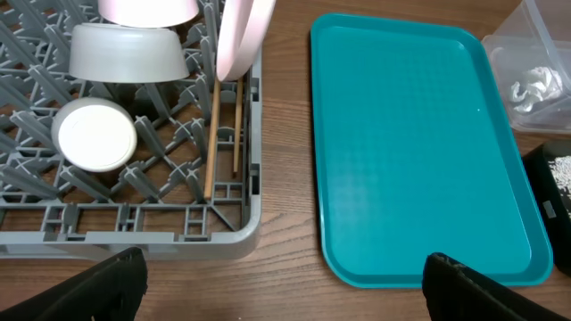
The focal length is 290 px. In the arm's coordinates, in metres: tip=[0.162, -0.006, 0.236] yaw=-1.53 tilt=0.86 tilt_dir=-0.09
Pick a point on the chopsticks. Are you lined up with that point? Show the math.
Chopsticks: at (212, 143)
Where the gripper would land if lowered straight down: (250, 276)
Offset right in the image ≈ -0.052 m
Offset up in the image ≈ 0.139 m
Image right, in the arm's axes = (cos(yaw), sin(yaw)) = (cos(-1.53), sin(-1.53)) = (0.041, -0.999)
Image up, in the arm's axes = (-sin(yaw), cos(yaw)) = (0.999, 0.041)
Move = offset right × image right + offset up × image up = -0.052 × (0.041, -0.999) + 0.139 × (0.999, 0.041) = (0.137, 0.058) m
Goal = tip + move = (0.162, -0.006) + (0.137, 0.058) = (0.299, 0.052) m
Distance to move = √(0.137² + 0.058²) = 0.149 m
Lined up (within 0.02 m)? 0.149 ≥ 0.02, so no
